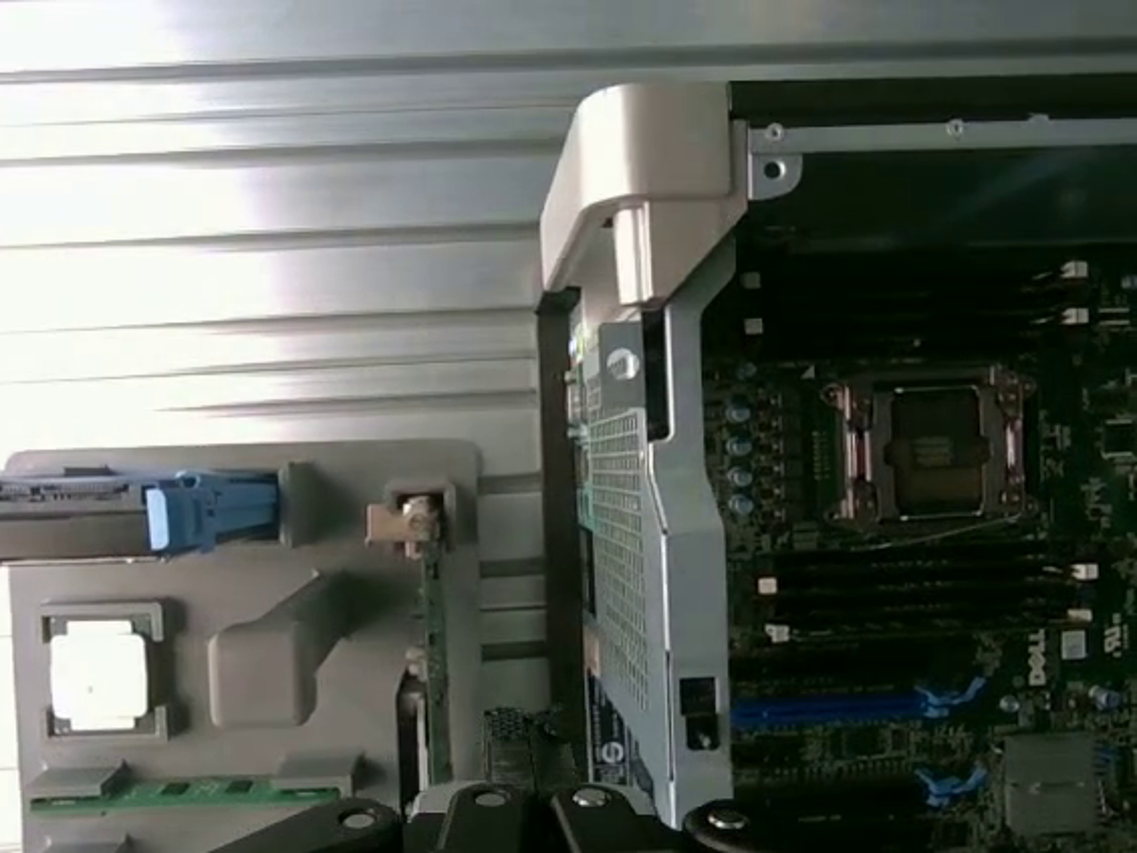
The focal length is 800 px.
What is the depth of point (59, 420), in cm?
37.3
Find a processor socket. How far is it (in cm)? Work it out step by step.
Pixel: (932, 438)
Opposite edges: (841, 452), (1022, 441)
Apparent span = √((1022 - 841)² + (452 - 441)²) = 181 px
True span ≈ 8.5 cm
Distance = focal length × true span / apparent span = 800 × 8.5 / 181 = 37.6 cm
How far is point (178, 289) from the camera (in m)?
0.373
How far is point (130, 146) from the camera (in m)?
0.370
